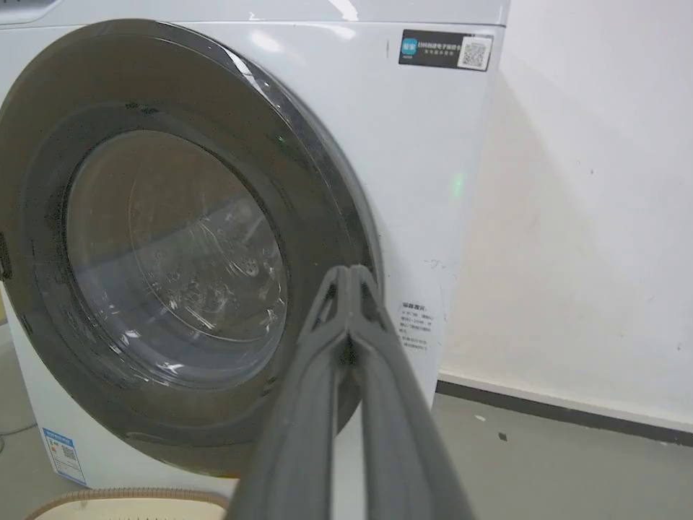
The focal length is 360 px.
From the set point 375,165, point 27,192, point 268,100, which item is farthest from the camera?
point 27,192

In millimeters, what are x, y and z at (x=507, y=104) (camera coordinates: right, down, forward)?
(327, -316, 709)

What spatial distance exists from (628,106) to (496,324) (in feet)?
1.722

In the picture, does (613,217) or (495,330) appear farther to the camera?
(495,330)

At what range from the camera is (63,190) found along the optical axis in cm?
39.4

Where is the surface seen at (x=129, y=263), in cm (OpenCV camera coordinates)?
(-28.9, 0.5, 46.3)

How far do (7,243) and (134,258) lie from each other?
145 mm

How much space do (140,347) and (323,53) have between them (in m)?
0.431

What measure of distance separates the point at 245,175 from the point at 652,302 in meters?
0.900

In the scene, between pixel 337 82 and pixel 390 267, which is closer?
pixel 337 82

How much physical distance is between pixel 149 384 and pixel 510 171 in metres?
0.754

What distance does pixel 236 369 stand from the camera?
0.436 meters

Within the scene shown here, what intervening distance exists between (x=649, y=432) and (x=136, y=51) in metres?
1.236

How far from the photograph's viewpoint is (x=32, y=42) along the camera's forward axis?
0.353 m

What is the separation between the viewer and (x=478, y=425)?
0.866 metres

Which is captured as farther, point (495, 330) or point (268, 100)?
point (495, 330)

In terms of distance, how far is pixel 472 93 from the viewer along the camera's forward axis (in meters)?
0.267

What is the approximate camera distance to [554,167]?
725 mm

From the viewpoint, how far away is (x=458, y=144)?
282mm

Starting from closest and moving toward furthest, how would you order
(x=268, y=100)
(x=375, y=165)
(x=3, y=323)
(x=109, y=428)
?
1. (x=268, y=100)
2. (x=375, y=165)
3. (x=109, y=428)
4. (x=3, y=323)

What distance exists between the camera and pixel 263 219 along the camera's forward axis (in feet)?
1.269

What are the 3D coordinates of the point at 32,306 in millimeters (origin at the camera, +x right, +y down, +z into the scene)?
(-403, 60, 435)

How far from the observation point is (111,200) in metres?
0.419
